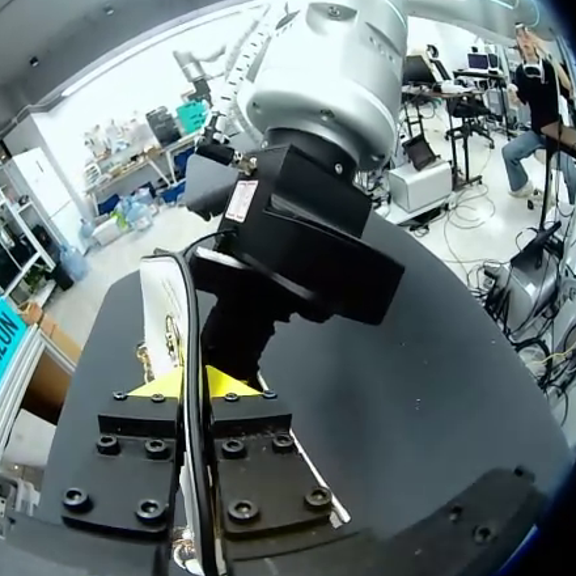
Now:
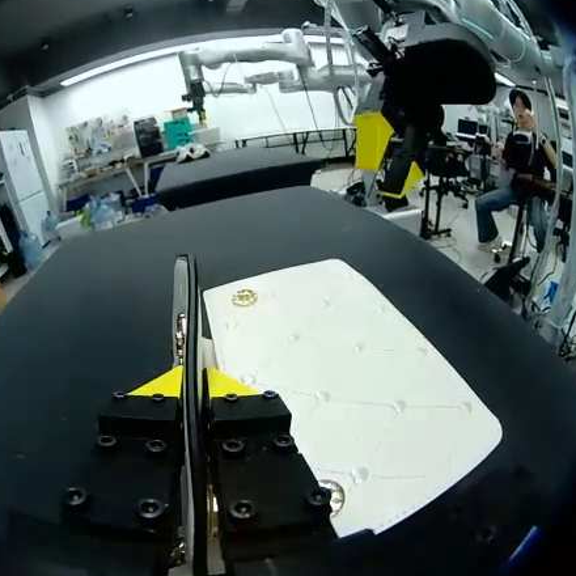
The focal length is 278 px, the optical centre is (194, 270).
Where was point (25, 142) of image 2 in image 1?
[42, 158]
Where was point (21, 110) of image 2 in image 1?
[29, 129]
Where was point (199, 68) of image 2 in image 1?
[198, 64]
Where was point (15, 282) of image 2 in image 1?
[64, 296]
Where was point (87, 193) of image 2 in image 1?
[115, 192]
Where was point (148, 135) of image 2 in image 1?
[163, 124]
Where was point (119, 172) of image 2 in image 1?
[143, 165]
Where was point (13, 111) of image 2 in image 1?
[22, 133]
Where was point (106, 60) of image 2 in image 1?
[101, 61]
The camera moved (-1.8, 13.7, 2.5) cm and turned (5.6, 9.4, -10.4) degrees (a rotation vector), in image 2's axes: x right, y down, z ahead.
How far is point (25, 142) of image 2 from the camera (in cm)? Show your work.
In image 1: (42, 158)
Lens distortion: too large to triangulate
Depth by eye ≈ 374.5 cm
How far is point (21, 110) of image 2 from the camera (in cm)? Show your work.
In image 1: (29, 129)
Lens distortion: too large to triangulate
Depth by eye ≈ 367.5 cm
